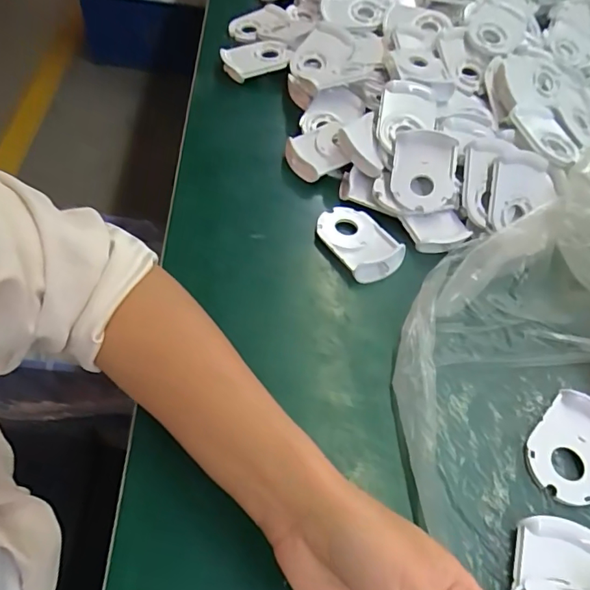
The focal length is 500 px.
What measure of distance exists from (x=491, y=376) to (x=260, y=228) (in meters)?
0.231

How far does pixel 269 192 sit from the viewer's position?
1.592ft

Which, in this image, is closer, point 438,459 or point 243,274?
point 438,459

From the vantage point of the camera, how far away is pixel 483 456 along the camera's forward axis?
35.2 cm

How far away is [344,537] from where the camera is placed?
0.232 metres

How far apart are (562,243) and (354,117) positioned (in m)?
0.240

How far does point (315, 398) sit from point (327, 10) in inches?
20.08

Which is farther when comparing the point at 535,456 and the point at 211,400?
the point at 535,456

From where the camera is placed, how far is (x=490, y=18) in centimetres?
56.9

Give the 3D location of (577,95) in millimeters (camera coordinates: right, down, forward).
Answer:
(350, -247, 613)

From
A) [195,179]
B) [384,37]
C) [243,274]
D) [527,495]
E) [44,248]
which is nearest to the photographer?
[44,248]

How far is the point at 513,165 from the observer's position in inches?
18.29

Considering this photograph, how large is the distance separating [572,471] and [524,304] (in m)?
0.144

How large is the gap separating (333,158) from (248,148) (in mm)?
93

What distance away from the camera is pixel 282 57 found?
1.915 ft

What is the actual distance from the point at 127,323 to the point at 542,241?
365mm

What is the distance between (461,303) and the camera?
418 mm

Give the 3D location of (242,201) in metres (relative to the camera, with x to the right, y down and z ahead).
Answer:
(-0.050, -0.089, 0.469)

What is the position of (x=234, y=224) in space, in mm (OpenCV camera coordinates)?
(-55, -64, 447)

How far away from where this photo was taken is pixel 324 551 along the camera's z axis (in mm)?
238

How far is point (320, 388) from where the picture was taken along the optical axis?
1.196 ft

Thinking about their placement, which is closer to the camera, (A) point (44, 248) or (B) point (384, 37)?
(A) point (44, 248)

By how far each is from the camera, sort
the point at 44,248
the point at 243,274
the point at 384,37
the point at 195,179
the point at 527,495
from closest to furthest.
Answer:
the point at 44,248, the point at 527,495, the point at 243,274, the point at 195,179, the point at 384,37
